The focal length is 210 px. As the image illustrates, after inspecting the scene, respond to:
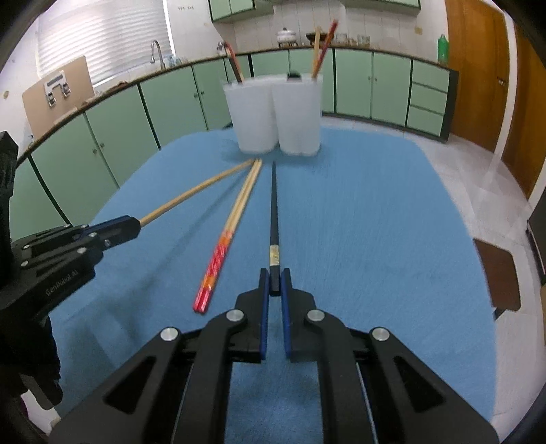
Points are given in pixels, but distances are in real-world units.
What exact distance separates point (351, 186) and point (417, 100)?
6.357 ft

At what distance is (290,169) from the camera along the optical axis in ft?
0.971

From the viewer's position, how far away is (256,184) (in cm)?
28.0

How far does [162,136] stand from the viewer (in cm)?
133.3

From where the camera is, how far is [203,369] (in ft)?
0.155

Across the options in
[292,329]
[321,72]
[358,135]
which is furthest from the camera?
[321,72]

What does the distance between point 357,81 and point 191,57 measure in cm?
178.0

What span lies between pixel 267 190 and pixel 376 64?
1.953 m

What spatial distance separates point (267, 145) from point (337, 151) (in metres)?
0.118

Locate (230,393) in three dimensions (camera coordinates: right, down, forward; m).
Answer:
(-0.030, 0.122, 0.110)

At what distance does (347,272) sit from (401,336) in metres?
0.075

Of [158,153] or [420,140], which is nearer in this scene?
[158,153]

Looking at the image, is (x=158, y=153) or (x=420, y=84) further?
(x=420, y=84)

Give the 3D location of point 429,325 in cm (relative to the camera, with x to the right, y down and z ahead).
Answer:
(12.9, 8.5, 12.1)

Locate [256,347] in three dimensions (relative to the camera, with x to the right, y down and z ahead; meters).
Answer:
(-0.006, 0.043, 0.063)

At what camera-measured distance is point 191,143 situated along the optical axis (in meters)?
0.431

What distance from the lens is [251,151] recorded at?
0.347 m

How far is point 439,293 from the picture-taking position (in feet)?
0.452

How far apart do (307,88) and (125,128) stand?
4.534ft

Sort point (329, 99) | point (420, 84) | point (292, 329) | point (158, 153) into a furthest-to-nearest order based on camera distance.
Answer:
point (329, 99) → point (420, 84) → point (158, 153) → point (292, 329)

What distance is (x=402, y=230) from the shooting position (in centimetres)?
19.5

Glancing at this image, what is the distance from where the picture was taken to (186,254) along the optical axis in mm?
208

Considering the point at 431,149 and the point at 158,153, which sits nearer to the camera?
the point at 158,153
